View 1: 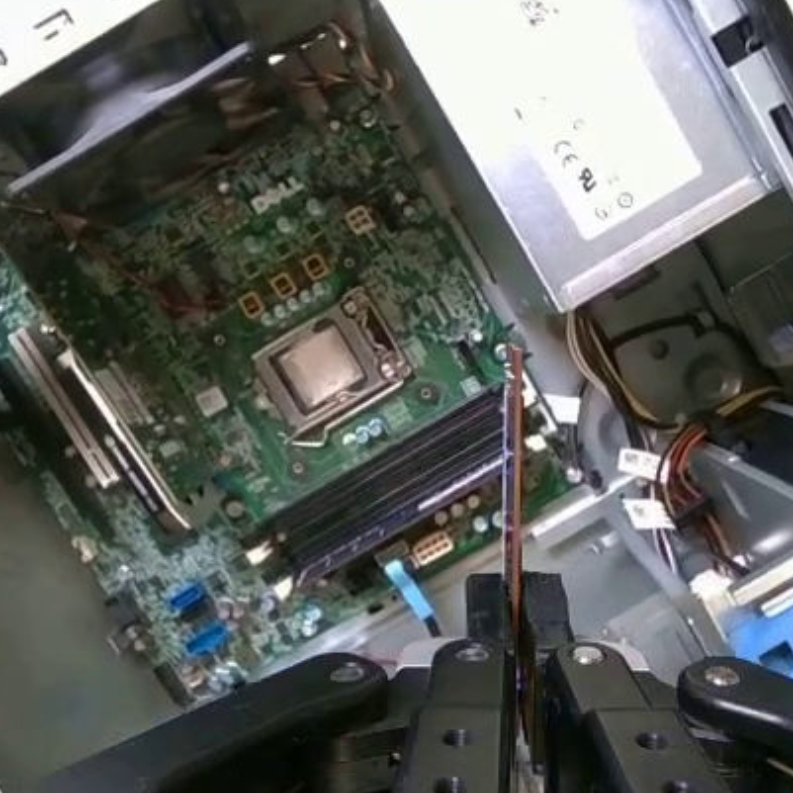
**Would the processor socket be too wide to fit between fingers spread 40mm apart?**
yes

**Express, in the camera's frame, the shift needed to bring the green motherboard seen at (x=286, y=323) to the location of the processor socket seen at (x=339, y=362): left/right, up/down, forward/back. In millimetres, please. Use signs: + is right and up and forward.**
[27, -20, -2]

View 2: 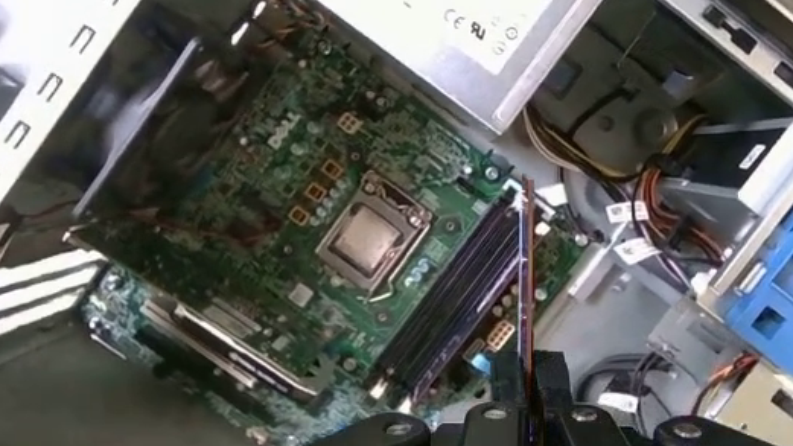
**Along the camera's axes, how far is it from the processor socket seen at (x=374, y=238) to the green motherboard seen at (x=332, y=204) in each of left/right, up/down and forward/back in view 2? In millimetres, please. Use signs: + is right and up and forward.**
[-25, 21, -4]

